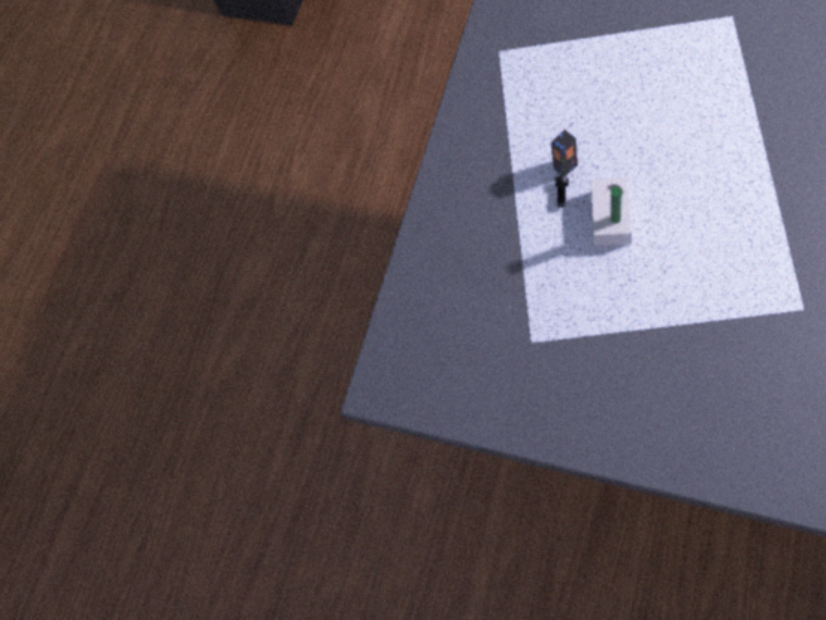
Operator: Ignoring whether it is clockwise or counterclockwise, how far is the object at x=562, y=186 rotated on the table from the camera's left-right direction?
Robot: 84 degrees
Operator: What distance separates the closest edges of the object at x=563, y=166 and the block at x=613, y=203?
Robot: 1.3 inches
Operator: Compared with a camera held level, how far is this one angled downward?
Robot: 67 degrees
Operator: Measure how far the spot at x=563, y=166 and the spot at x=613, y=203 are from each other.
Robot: 3.9 inches
